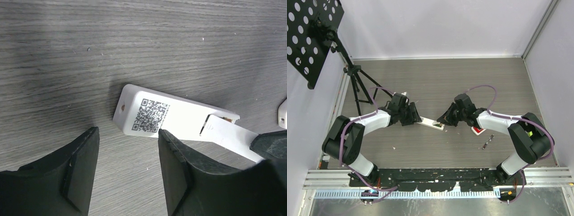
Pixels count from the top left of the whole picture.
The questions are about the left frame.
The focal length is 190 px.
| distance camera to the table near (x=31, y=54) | 4 inches |
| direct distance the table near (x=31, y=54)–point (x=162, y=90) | 4 inches |
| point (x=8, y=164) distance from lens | 5 inches |
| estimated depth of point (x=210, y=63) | 8 inches |
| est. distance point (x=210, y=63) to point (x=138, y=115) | 4 inches |
